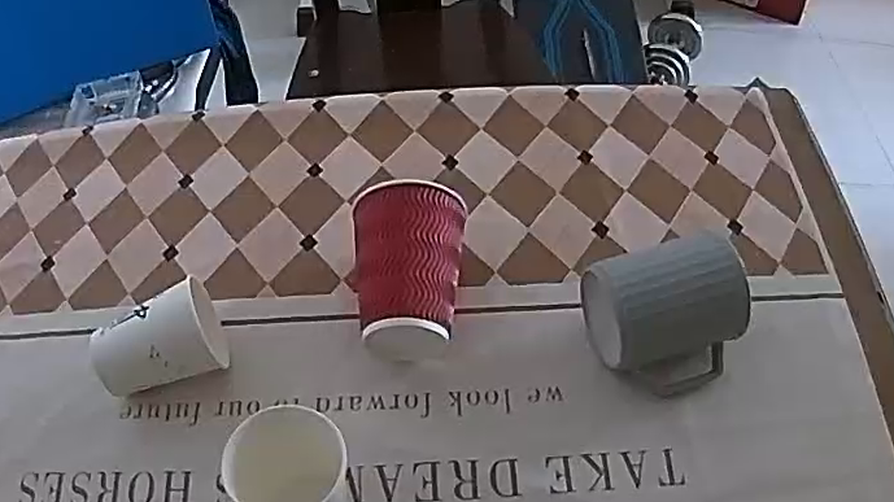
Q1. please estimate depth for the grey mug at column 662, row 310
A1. It's roughly 0.539 meters from the lens.

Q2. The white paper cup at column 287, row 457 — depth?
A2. It's 0.486 meters away.

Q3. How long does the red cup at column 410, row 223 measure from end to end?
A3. Approximately 0.131 meters.

